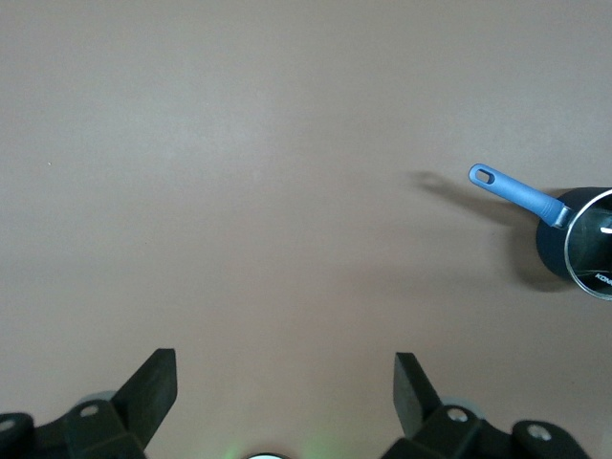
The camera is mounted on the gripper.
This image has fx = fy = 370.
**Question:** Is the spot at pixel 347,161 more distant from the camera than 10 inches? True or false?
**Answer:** True.

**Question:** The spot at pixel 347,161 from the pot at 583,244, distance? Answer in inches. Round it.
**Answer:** Around 16 inches.

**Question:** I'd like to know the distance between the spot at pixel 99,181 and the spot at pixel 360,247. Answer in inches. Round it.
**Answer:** Around 18 inches.

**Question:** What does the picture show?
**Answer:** A dark pot with a blue handle and a glass lid sits on a plain beige surface, with two black gripper fingers at the bottom edge.

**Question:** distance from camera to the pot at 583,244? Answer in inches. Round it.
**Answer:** Around 23 inches.

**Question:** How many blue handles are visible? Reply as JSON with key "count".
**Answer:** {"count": 1}

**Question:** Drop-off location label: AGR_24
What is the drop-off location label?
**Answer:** The drop-off location label is AGR_24.

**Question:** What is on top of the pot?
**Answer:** A glass lid is on top of the pot.

